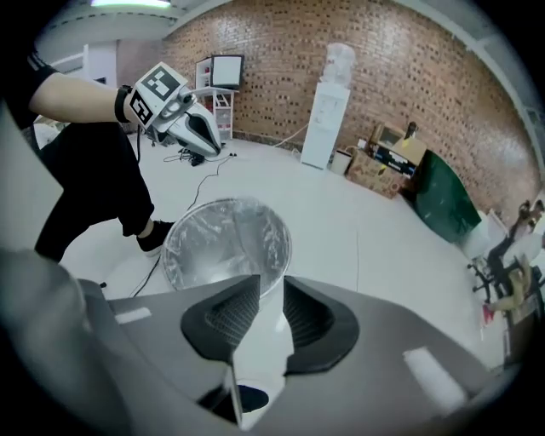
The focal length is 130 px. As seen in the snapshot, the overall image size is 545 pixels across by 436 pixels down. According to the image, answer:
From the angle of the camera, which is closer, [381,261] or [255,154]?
[381,261]

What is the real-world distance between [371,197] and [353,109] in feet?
3.426

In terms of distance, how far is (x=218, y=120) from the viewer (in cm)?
155.0

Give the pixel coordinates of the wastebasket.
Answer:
[169,255]

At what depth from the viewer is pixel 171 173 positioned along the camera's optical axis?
0.926 metres

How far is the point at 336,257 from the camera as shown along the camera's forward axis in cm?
56.1

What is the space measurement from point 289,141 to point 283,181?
3.324 feet

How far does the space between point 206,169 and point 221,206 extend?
90.2cm

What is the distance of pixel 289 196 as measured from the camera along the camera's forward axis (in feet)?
2.860

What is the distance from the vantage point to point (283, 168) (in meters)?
1.201

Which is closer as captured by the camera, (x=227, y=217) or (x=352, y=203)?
(x=227, y=217)

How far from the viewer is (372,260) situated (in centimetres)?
56.0

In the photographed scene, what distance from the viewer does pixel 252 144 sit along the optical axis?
5.671 ft

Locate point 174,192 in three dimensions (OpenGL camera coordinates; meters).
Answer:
(-0.679, 0.144, -0.752)

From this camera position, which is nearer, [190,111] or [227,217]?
[190,111]

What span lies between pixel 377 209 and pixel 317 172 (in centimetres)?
67.5

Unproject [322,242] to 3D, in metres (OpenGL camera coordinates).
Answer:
(0.251, -0.149, -0.619)

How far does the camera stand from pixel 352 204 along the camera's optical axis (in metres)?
0.912
